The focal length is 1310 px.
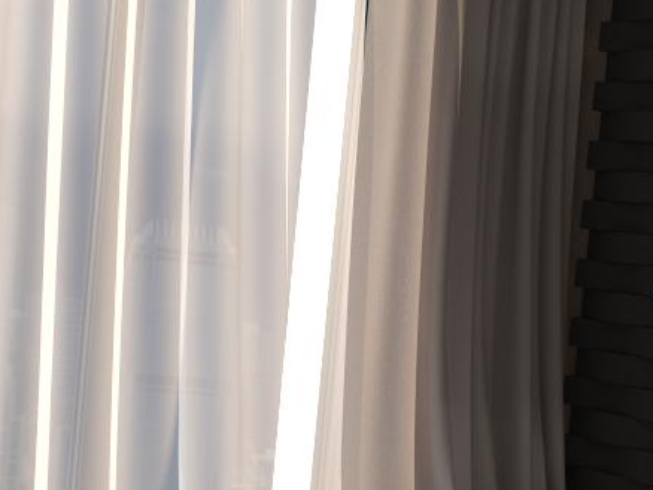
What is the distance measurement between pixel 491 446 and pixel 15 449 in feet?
5.05

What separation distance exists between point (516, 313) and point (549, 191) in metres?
0.46

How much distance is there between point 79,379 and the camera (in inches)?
127

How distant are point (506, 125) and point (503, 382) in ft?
2.70

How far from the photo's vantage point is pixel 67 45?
3.21 m

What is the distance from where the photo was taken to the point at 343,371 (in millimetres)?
3851

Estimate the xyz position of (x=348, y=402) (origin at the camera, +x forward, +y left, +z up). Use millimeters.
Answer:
(3836, -61, -455)

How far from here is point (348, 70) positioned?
3.78 meters

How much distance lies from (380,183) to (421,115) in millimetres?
237

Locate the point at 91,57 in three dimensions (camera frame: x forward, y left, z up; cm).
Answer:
(319, 51, 42)

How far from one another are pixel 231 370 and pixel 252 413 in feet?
0.58

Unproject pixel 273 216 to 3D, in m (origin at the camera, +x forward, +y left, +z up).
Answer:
(3.59, 0.13, 0.07)

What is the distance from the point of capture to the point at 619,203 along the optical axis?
4263 mm

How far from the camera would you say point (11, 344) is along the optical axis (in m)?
3.10

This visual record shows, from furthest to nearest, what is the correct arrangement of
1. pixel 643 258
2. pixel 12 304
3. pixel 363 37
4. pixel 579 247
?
pixel 579 247 > pixel 643 258 > pixel 363 37 > pixel 12 304

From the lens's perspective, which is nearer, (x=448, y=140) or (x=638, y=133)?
(x=448, y=140)

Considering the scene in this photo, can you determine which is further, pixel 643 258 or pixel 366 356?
pixel 643 258

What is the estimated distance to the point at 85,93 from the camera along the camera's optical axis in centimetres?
320

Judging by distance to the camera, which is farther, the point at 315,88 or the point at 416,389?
the point at 416,389

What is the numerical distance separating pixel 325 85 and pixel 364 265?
0.52 m

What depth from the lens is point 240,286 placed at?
3.56 metres

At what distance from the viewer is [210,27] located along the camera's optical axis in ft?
11.3

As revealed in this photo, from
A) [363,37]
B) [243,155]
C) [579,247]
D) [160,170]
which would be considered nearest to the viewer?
[160,170]
